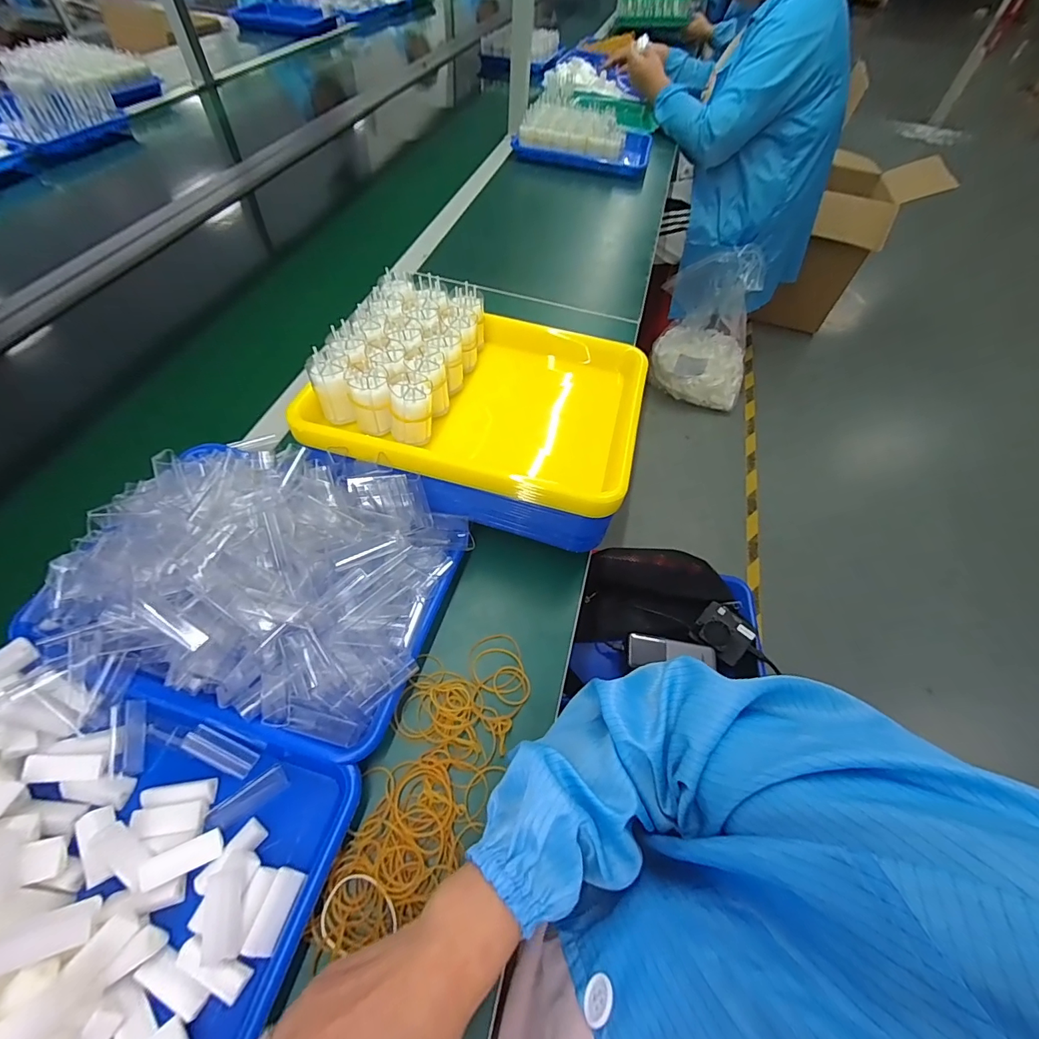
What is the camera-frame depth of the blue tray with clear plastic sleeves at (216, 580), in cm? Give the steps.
Opposite edges: (31, 600), (441, 600)
True size across the view ~ 36.3 cm
Size in pixels = 441 - 31 = 410 px
Focal length ~ 450 px
Depth = focal length * true size / size in pixels = 450 * 36.3 / 410 = 39.8 cm
